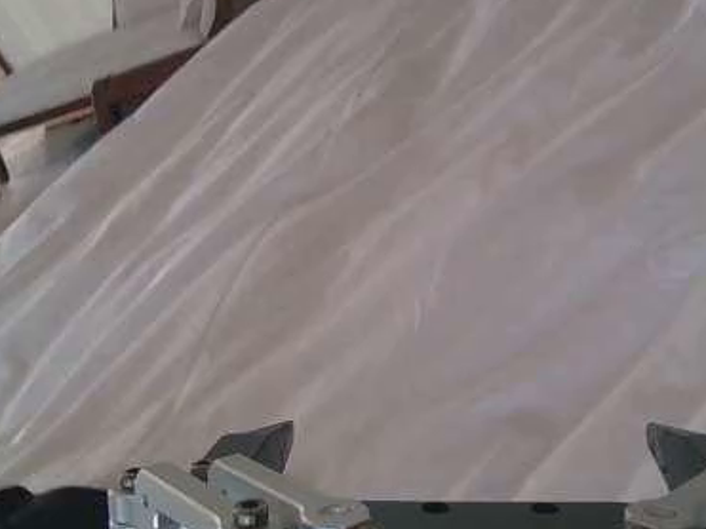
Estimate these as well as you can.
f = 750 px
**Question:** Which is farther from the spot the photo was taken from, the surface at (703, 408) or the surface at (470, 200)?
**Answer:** surface at (470, 200)

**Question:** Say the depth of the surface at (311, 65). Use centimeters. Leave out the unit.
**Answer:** 101.4

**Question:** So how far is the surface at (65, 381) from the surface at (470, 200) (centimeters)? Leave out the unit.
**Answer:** 35.2

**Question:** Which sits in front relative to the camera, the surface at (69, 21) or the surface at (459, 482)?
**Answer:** surface at (459, 482)

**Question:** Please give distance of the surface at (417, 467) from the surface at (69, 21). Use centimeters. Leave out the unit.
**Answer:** 411.6

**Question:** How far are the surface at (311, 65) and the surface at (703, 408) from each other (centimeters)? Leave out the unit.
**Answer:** 78.2

